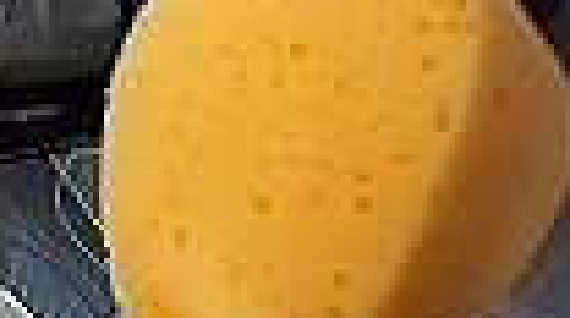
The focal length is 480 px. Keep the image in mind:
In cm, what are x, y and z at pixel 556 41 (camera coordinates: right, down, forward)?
(33.5, -14.7, 66.0)

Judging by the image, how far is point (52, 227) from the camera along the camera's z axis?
3.640 feet

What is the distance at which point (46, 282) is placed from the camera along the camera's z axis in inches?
45.99

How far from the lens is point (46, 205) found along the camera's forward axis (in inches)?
43.11

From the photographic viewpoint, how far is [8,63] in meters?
0.270

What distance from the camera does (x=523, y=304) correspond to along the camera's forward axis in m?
0.745

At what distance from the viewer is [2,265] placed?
680 mm

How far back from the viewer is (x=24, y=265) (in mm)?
1192

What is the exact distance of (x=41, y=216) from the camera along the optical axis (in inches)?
43.99

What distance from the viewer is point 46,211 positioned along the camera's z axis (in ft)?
3.612
